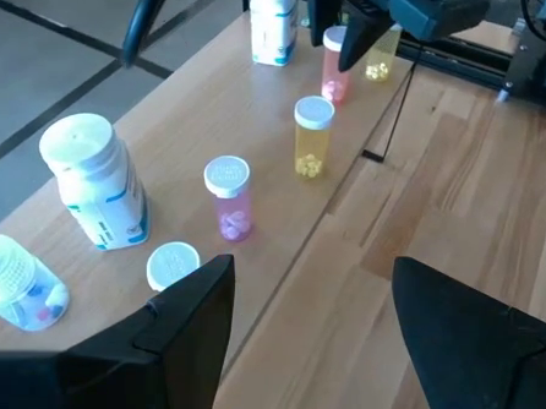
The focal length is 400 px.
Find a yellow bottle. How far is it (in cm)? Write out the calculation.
Pixel: (314, 109)
Edge pixels: (296, 136), (329, 137)
Size in pixels = √((329 − 296)² + (137 − 136)²) = 33 px
Actual size ≈ 2.3 cm
Distance = focal length × actual size / size in pixels = 400 × 2.3 / 33 = 27.9 cm
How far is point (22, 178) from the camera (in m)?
1.563
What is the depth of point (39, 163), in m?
1.611
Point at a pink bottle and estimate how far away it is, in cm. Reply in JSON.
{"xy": [227, 172], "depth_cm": 23.4}
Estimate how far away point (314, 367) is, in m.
0.369
